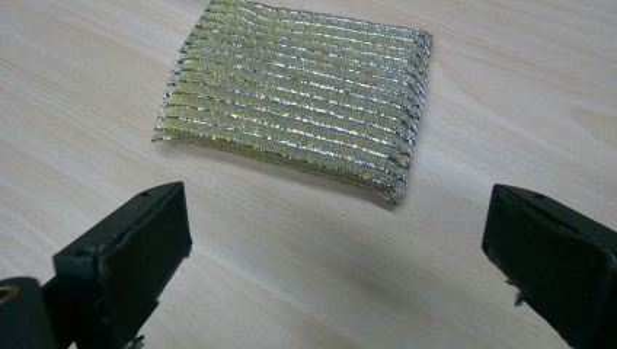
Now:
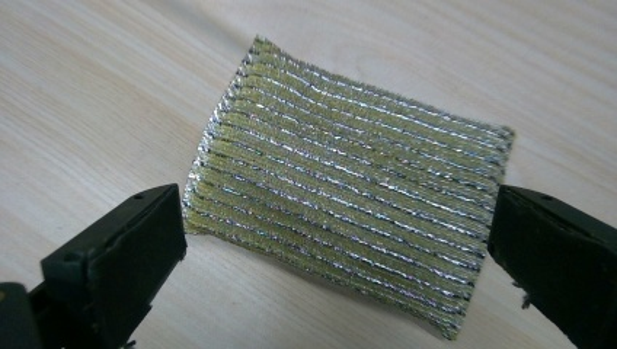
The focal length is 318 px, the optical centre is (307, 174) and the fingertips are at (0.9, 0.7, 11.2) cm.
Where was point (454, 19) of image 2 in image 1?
out of view
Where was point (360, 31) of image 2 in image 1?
out of view
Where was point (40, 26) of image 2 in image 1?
[48, 11]
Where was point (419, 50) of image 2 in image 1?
out of view
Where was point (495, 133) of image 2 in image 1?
[413, 31]
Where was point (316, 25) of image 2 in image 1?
out of view
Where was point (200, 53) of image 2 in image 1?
[173, 13]
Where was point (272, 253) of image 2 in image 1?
[233, 142]
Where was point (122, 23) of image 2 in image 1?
[112, 1]
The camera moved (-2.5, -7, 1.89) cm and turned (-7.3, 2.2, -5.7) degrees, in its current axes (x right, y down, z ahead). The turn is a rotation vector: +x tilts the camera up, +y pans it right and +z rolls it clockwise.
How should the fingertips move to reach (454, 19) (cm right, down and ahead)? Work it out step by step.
In image 1: out of view, so can't triangulate
Depth by eye: about 15.7 cm
Right of the camera = (x - centre x) * depth / focal length = (454 - 307) * 15.7 / 318 = 7.3 cm
Down from the camera = (y - centre y) * depth / focal length = (19 - 174) * 15.7 / 318 = -7.7 cm
From the fingertips = (right, down, depth) - fingertips = (7.3, -7.7, 15.7) - (0.9, 0.7, 11.2) = (6.4, -8.4, 4.5) cm
Between the fingers? no
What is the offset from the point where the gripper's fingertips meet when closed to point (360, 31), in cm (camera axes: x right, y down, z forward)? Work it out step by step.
In image 1: out of view, so can't triangulate
Depth by eye: about 15.7 cm
Right of the camera = (x - centre x) * depth / focal length = (360 - 307) * 15.7 / 318 = 2.6 cm
Down from the camera = (y - centre y) * depth / focal length = (31 - 174) * 15.7 / 318 = -7.1 cm
From the fingertips = (right, down, depth) - fingertips = (2.6, -7.1, 15.7) - (0.9, 0.7, 11.2) = (1.7, -7.8, 4.5) cm
Between the fingers? no
